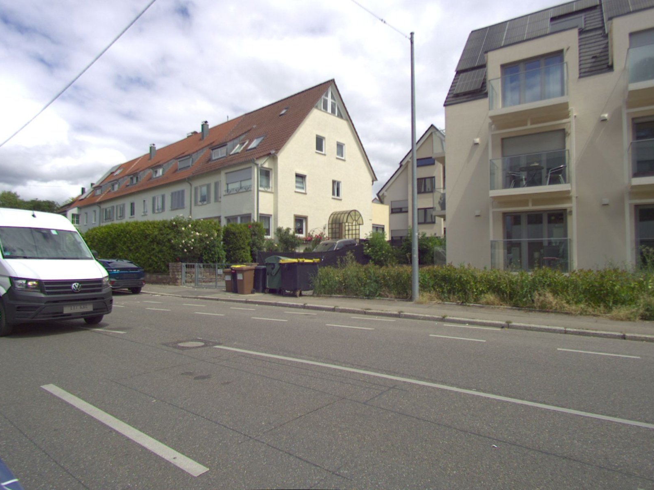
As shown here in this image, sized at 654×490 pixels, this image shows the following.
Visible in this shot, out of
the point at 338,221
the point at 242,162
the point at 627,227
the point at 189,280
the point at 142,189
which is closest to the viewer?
the point at 627,227

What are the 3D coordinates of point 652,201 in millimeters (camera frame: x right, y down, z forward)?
(10105, -1314, 13434)

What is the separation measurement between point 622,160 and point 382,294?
8.82m

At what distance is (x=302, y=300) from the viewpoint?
13492 mm

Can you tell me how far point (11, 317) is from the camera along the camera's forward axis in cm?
727

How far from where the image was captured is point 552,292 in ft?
35.1

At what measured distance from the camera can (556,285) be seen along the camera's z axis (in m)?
10.9

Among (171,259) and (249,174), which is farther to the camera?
(249,174)

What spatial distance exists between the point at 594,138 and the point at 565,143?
2.74ft

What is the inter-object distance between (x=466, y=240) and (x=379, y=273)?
4.80 m

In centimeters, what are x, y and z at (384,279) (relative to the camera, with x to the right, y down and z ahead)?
(184, 107, 1334)

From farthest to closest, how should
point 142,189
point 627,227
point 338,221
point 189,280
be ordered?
1. point 142,189
2. point 338,221
3. point 189,280
4. point 627,227

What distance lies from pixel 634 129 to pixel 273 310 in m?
12.9

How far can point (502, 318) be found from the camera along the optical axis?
32.4 ft

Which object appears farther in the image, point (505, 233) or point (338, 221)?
point (338, 221)

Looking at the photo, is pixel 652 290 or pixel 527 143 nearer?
pixel 652 290

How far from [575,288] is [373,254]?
1253 centimetres

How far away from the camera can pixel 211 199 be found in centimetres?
3063

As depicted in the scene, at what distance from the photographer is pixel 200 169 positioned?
105 feet

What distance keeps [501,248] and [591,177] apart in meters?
3.57

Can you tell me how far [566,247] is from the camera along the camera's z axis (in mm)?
14810

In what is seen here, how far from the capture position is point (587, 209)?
14298 millimetres

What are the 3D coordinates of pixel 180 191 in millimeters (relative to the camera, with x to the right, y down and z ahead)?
(-12392, -4403, 33630)
